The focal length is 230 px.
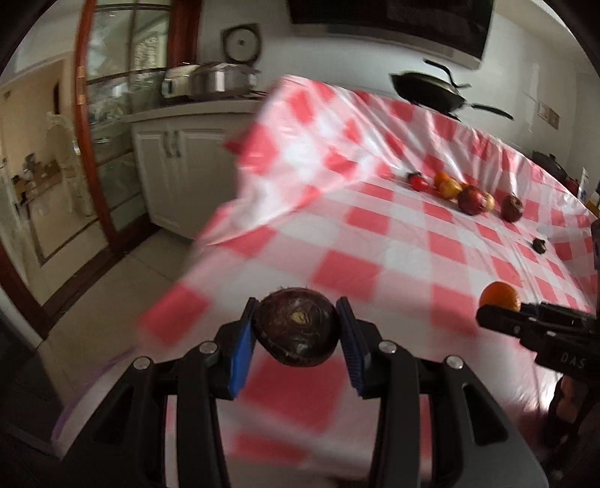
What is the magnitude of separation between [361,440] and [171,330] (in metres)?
0.15

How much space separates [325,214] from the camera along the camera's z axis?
0.29 m

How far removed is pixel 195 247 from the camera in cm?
23.0

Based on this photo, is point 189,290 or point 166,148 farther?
point 166,148

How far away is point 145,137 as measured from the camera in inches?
35.01

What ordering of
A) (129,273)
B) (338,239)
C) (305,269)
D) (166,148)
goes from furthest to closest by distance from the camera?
(129,273), (166,148), (338,239), (305,269)

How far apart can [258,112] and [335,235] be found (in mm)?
177

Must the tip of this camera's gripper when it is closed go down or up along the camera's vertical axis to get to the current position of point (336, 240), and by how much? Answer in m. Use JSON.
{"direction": "up", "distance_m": 0.042}

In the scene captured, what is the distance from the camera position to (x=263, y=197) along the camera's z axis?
0.24 metres

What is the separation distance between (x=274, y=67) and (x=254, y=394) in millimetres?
1337

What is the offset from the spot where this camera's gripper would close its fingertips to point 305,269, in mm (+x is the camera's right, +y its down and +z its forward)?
(6, -15, 80)

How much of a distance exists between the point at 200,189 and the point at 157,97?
902 mm

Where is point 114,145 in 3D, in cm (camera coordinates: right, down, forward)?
(-110.1, -60.5, 94.4)

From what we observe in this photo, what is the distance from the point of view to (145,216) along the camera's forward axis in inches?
51.19

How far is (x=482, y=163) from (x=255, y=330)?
0.62 metres

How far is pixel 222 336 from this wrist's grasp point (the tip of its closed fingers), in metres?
0.06

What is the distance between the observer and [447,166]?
456mm

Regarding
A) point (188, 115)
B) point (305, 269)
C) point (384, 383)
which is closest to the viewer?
point (384, 383)

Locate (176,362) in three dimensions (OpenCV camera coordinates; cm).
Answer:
(-4.6, 4.3, 7.0)

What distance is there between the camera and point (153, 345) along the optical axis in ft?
0.44

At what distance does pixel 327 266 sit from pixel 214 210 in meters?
0.87

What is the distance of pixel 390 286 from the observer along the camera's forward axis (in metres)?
0.20

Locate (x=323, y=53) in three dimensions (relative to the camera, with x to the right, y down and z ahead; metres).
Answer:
(0.119, -0.967, 0.849)

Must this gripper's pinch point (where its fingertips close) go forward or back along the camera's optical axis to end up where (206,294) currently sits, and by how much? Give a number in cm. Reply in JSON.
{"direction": "forward", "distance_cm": 4.5}

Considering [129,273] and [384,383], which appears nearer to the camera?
[384,383]

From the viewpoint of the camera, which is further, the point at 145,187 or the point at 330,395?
the point at 145,187

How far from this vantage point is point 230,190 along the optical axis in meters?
0.86
